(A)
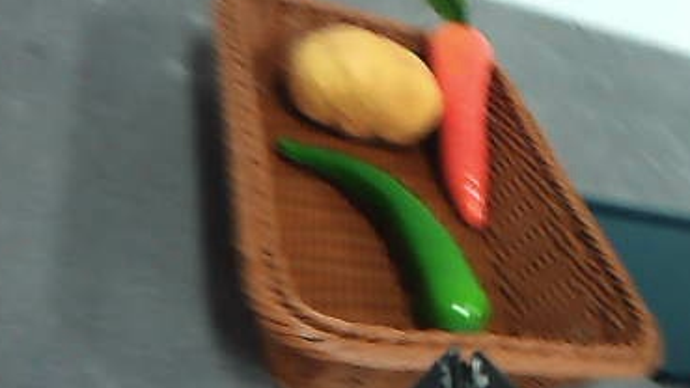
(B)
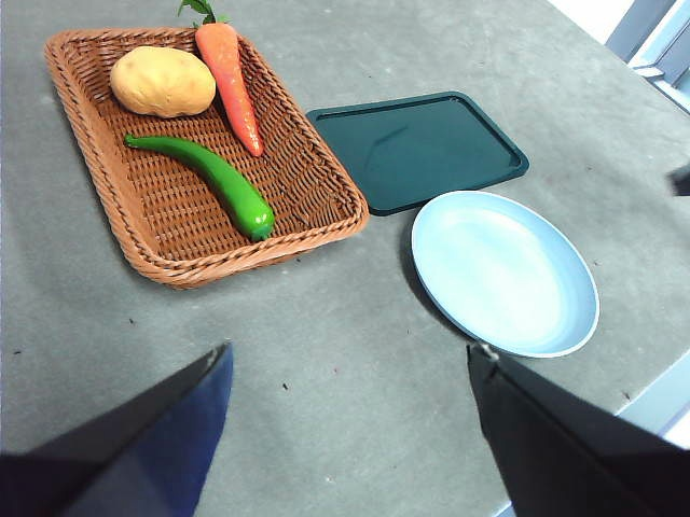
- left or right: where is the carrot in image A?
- right
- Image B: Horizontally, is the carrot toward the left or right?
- left
